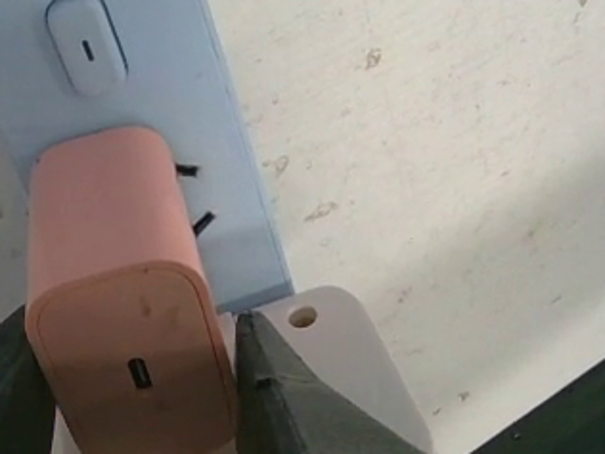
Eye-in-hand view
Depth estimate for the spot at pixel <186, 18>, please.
Roughly 14.7 centimetres.
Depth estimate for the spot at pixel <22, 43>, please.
Roughly 13.7 centimetres.
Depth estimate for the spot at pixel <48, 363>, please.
Roughly 12.1 centimetres.
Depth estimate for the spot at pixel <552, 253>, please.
Roughly 31.7 centimetres.
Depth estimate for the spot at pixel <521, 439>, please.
Roughly 37.1 centimetres.
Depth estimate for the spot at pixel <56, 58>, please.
Roughly 14.1 centimetres.
